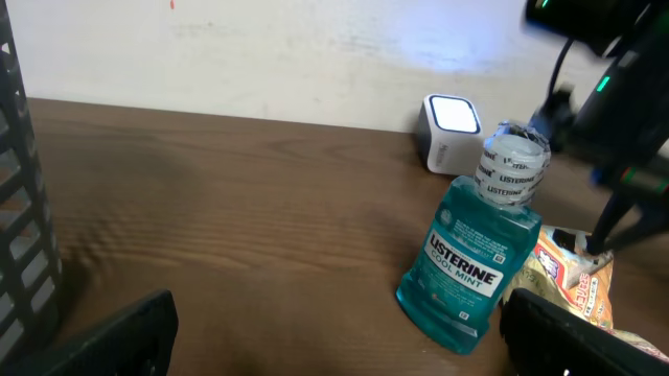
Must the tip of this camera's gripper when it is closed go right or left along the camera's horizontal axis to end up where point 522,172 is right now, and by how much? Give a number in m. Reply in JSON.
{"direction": "right", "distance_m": 0.107}

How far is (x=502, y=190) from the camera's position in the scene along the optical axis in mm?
205

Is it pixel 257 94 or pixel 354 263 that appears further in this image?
pixel 257 94

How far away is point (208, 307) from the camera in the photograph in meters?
0.28

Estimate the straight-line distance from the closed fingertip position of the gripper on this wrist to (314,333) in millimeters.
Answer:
196

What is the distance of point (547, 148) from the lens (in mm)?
198

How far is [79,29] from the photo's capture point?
507mm

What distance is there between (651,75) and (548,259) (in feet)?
0.54

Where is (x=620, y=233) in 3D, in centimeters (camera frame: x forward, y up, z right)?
(27.4, -3.7, 23.1)

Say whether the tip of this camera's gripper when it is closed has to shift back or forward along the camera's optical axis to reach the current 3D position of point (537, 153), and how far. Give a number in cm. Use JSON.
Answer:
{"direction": "forward", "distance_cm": 9.8}

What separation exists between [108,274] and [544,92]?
70.2cm

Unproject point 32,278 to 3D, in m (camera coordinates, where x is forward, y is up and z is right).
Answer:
(0.211, -0.056, -0.192)

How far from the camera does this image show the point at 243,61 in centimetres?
54.6

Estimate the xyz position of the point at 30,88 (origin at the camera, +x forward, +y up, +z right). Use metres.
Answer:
(0.544, 0.163, -0.496)

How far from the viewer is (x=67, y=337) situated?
24.3 cm

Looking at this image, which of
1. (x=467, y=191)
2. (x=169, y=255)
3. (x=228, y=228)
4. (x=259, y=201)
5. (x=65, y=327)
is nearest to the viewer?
(x=467, y=191)

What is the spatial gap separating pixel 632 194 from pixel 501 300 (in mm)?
139

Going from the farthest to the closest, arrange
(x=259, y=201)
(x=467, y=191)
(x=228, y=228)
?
(x=259, y=201) > (x=228, y=228) > (x=467, y=191)

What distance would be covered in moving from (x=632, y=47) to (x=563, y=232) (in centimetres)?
17.2

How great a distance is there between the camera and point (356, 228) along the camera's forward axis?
15.28 inches

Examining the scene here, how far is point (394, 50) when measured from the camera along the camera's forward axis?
1.816 ft

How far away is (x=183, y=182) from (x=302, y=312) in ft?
0.77

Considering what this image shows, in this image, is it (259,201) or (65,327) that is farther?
(259,201)

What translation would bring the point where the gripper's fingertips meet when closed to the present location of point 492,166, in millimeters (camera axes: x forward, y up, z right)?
(107, 47, 94)

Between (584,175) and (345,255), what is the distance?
0.50 meters

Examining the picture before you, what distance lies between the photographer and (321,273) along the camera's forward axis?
0.33 m

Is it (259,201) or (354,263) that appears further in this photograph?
(259,201)
